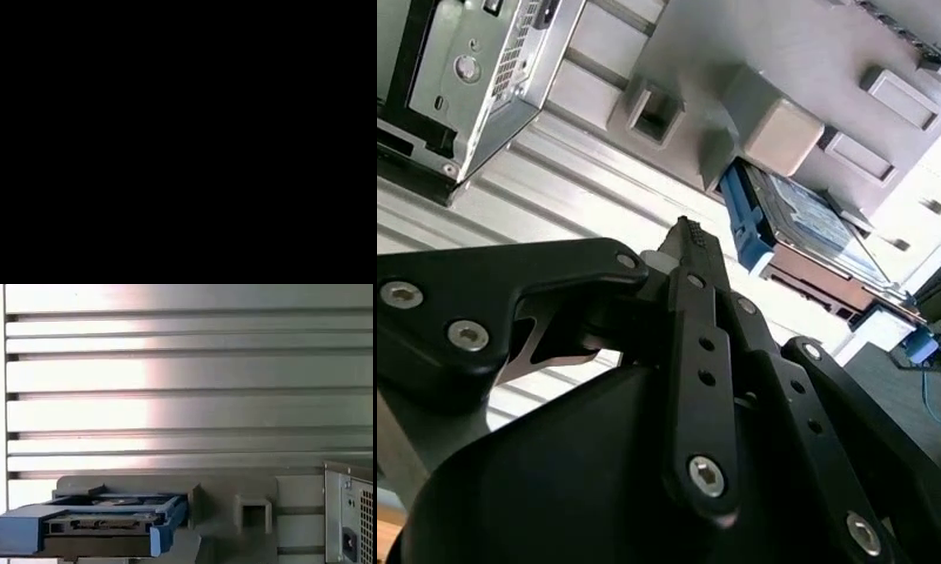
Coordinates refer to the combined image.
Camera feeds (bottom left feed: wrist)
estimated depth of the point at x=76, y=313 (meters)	0.396
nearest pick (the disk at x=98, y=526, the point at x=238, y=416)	disk at x=98, y=526
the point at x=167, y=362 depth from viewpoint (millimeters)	382
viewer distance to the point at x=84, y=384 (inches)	15.4
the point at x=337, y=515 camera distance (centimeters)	33.9
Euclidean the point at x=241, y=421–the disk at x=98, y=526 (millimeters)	191
